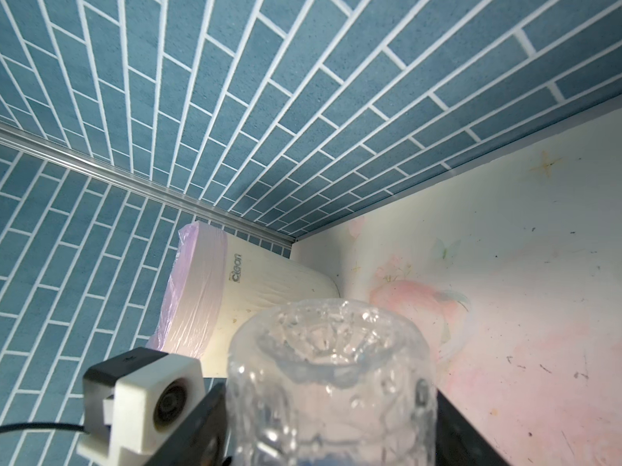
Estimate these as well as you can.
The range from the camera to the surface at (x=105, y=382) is 9.9cm.
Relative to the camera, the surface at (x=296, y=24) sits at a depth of 29.0cm.
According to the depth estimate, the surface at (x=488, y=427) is 27.0cm from the camera.
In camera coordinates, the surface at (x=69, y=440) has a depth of 53.9cm.
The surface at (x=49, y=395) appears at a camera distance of 53.9cm.
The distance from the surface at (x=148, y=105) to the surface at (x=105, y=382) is 47.1cm.
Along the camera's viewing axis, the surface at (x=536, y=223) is 29.6cm out.
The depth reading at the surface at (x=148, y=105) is 45.1cm.
